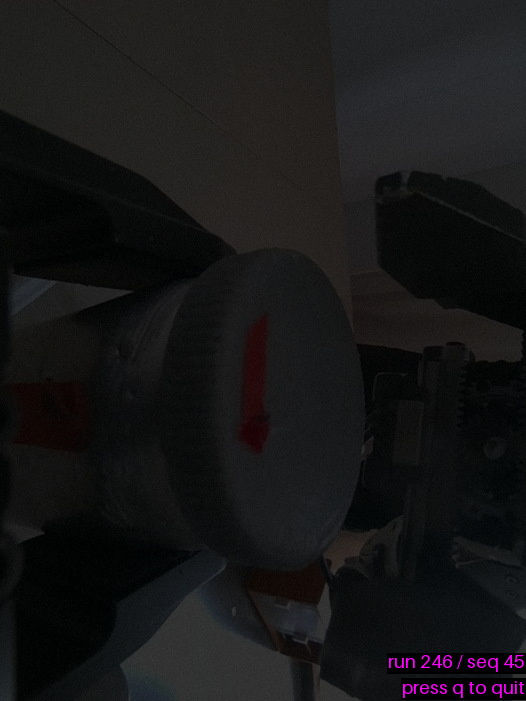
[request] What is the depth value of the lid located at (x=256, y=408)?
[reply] 0.058 meters
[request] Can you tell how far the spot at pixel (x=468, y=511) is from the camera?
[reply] 0.101 meters
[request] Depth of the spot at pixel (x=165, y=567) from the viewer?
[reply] 0.066 meters
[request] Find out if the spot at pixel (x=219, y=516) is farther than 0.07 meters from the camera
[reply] no
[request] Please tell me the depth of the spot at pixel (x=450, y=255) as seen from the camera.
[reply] 0.081 meters
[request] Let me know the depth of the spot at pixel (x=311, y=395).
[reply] 0.069 meters
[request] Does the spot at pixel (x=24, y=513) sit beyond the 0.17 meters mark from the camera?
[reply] no
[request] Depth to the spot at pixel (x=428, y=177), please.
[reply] 0.067 meters
